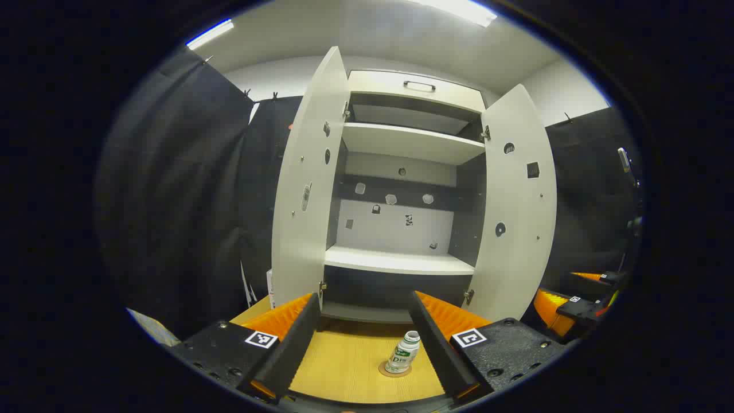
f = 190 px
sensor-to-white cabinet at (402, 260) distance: 56 centimetres
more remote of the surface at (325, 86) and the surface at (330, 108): the surface at (330, 108)
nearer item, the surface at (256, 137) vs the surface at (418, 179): the surface at (418, 179)
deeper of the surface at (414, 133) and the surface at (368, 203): the surface at (368, 203)
